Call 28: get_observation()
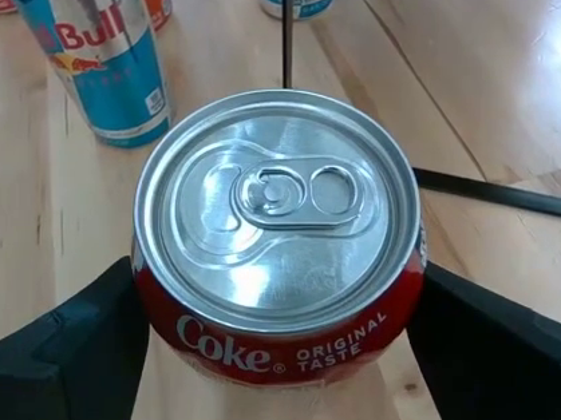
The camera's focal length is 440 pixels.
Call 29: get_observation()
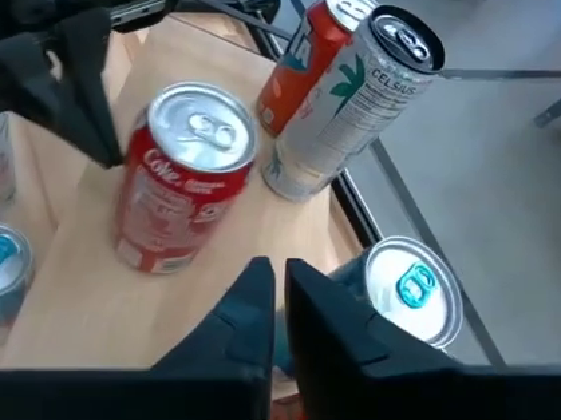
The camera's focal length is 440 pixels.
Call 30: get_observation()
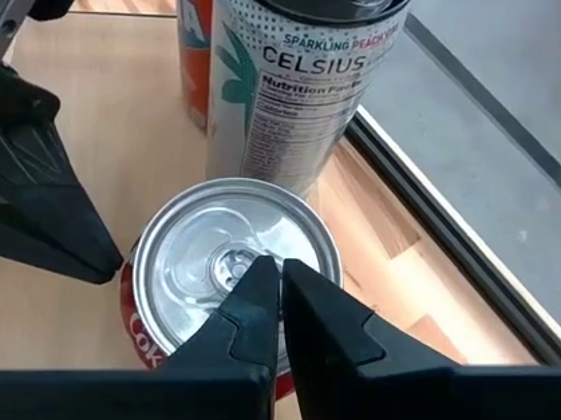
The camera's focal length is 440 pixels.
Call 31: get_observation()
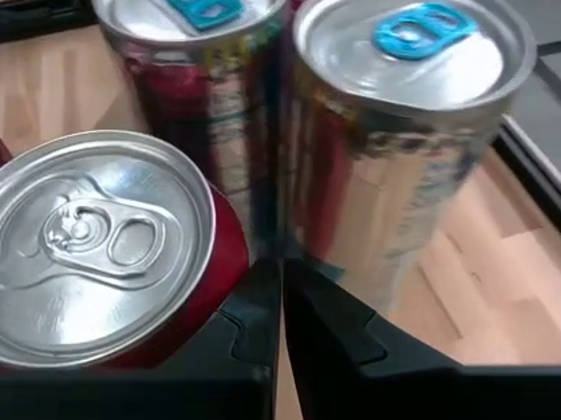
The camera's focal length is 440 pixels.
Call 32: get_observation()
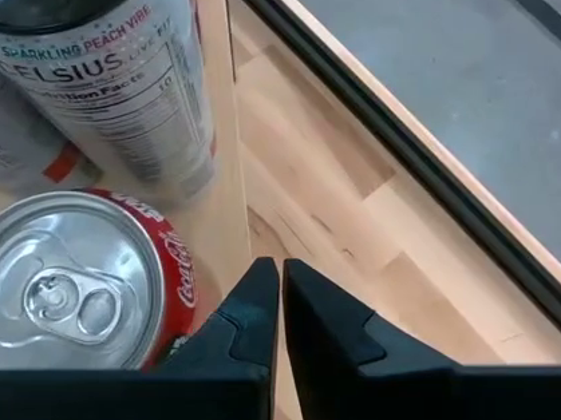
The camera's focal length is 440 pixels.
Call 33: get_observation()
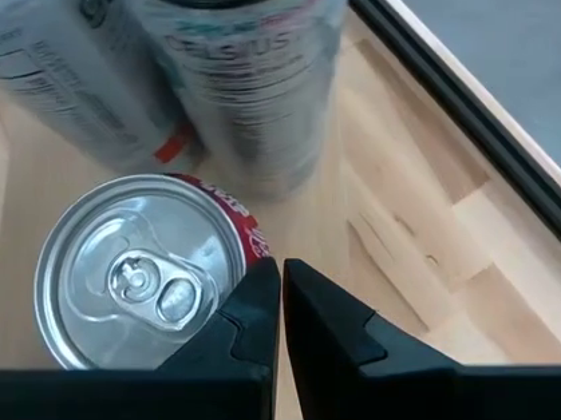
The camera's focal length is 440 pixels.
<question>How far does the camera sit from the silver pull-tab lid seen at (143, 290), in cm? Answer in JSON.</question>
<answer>{"result_cm": 11.9}</answer>
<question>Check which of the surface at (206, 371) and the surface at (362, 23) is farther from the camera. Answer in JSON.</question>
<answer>{"result": "surface at (362, 23)"}</answer>
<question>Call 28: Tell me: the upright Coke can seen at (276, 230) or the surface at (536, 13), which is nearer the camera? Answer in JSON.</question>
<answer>{"result": "upright Coke can seen at (276, 230)"}</answer>
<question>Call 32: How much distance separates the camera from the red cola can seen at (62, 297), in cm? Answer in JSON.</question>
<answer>{"result_cm": 10.2}</answer>
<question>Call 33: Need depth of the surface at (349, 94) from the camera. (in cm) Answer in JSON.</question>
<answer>{"result_cm": 40.8}</answer>
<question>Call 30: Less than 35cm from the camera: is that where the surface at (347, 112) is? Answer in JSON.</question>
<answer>{"result": true}</answer>
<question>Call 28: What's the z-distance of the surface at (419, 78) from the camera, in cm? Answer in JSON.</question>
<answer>{"result_cm": 26.3}</answer>
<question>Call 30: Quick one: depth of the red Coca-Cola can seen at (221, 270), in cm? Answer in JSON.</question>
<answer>{"result_cm": 11.4}</answer>
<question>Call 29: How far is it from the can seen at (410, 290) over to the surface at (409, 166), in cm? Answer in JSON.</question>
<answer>{"result_cm": 197.6}</answer>
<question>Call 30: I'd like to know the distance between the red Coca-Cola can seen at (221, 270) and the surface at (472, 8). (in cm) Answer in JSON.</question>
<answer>{"result_cm": 210.4}</answer>
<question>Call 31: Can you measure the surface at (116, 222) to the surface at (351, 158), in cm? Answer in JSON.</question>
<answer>{"result_cm": 5.8}</answer>
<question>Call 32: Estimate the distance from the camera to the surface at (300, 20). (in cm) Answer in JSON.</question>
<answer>{"result_cm": 42.1}</answer>
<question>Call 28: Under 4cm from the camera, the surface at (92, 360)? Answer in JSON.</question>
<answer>{"result": false}</answer>
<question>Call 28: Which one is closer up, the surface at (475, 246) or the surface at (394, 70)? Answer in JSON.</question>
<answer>{"result": "surface at (475, 246)"}</answer>
